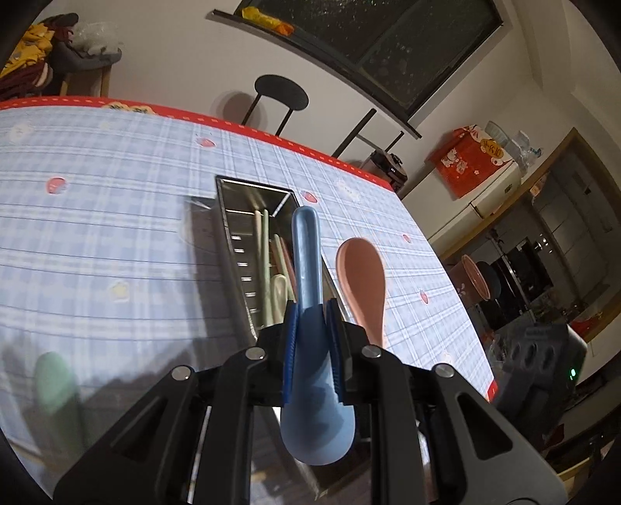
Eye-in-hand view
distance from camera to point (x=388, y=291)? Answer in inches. 13 inches
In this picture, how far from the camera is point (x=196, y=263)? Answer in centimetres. 19 centimetres
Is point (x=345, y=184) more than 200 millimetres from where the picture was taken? Yep
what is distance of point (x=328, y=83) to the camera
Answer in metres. 1.02 metres
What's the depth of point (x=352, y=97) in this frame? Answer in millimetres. 1133 millimetres
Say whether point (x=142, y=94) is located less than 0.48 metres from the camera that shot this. Nope
